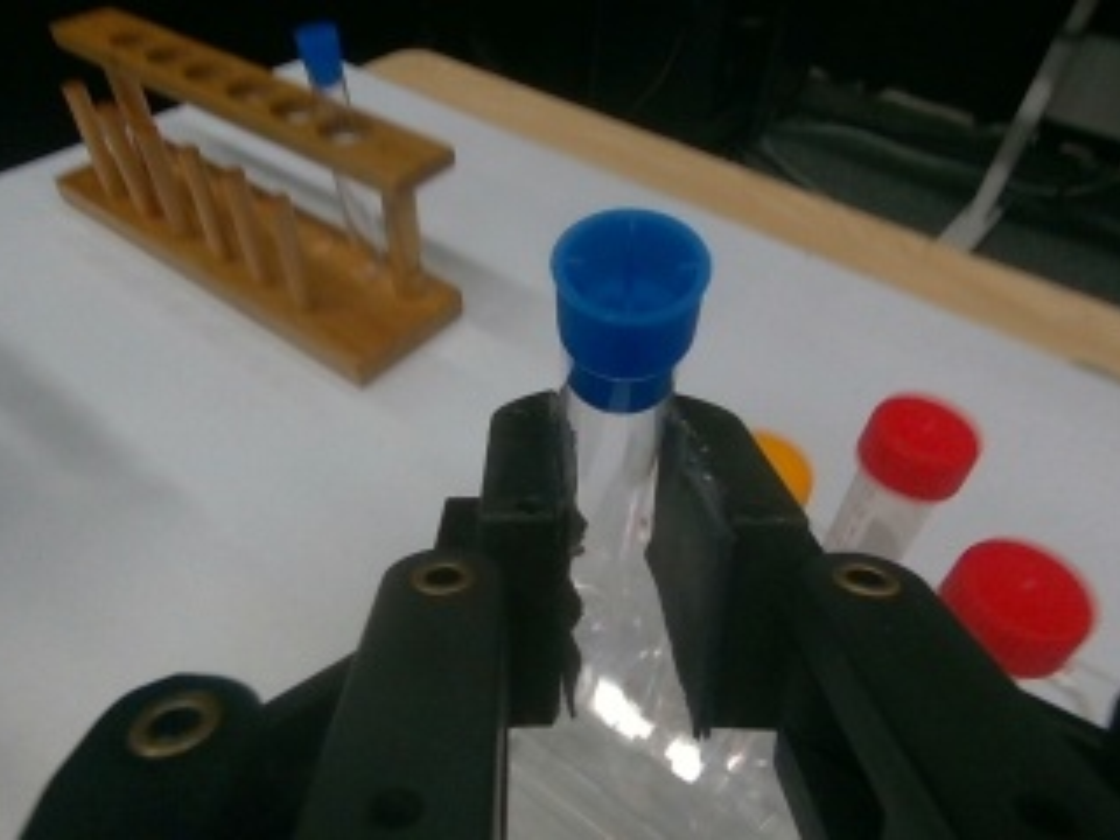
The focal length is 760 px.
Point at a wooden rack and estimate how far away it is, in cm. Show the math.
Pixel: (348, 295)
Opposite edges: (79, 126), (449, 284)
Size in pixels = sqrt((449 - 79)^2 + (284 - 126)^2) = 402 px
True size: about 20.3 cm
Depth = focal length * true size / size in pixels = 760 * 20.3 / 402 = 38.4 cm
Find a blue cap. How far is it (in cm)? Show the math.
Pixel: (631, 260)
Opposite edges: (558, 311), (698, 311)
Size in pixels = 698 - 558 = 140 px
True size: about 1.1 cm
Depth = focal length * true size / size in pixels = 760 * 1.1 / 140 = 6.0 cm
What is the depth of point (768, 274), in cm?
39.8
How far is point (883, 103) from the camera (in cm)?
199.2
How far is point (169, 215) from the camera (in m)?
0.37
